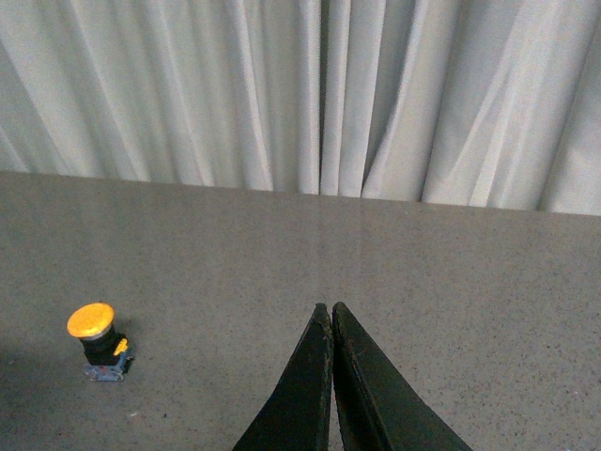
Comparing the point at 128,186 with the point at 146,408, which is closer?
the point at 146,408

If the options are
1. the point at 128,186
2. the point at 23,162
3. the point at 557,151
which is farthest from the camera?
the point at 23,162

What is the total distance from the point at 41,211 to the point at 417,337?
2.131 ft

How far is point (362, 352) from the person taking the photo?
7.7 cm

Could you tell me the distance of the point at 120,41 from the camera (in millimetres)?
619

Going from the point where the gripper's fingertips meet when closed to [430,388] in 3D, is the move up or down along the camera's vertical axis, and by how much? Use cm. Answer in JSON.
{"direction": "down", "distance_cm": 12.2}

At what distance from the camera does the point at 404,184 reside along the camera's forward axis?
0.655 m

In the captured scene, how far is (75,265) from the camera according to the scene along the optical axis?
0.515 m

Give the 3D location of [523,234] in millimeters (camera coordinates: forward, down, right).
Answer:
(555, 7, 333)

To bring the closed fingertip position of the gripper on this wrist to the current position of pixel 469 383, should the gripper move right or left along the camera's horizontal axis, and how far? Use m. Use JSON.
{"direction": "right", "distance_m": 0.147}

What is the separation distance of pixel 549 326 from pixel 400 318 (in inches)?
6.27

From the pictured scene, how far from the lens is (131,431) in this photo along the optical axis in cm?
31.0

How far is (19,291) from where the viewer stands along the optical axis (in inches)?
18.45

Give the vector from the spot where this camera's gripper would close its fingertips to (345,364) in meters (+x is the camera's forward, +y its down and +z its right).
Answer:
(-0.021, 0.006, 0.002)

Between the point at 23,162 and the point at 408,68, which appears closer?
the point at 408,68

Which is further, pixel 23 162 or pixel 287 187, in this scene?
pixel 23 162

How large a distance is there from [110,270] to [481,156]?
1.829 feet

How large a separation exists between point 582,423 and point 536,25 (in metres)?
0.438

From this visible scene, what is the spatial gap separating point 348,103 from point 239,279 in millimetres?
307

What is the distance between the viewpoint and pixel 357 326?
0.087 meters

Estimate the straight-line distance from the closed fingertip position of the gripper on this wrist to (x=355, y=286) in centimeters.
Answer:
37.4

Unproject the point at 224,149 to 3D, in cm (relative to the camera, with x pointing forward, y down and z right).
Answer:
(69.6, -14.9, -14.1)

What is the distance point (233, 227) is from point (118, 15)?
1.273 feet

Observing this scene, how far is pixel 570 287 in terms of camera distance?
1.487 feet

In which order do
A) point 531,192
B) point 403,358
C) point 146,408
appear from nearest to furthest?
1. point 146,408
2. point 403,358
3. point 531,192

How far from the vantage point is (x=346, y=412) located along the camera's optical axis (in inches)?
3.20

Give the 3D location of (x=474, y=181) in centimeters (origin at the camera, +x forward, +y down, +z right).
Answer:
(59.2, -7.7, 27.7)
